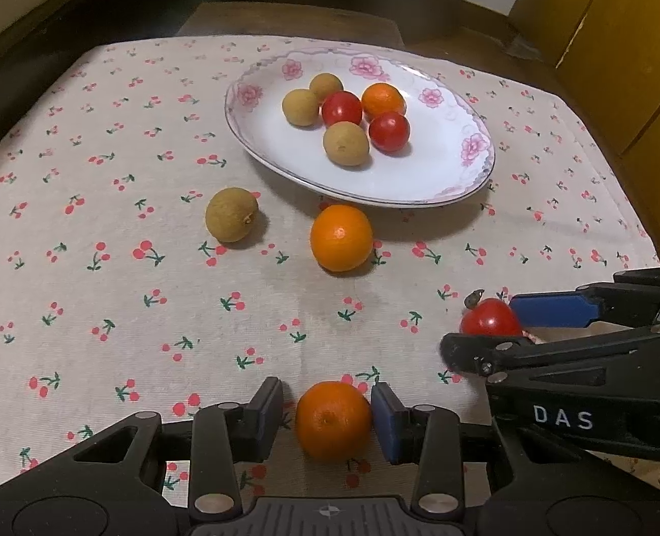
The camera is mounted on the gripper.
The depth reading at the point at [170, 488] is 0.137 m.
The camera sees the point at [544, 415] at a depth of 0.092 m.
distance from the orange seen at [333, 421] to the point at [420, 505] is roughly 0.081 m
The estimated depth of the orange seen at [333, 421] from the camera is 0.135 m.
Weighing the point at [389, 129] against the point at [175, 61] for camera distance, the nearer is the point at [389, 129].
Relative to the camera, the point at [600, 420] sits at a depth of 0.076 m.
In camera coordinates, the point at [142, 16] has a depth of 0.468 m.
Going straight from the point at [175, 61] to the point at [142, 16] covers 0.305 m.
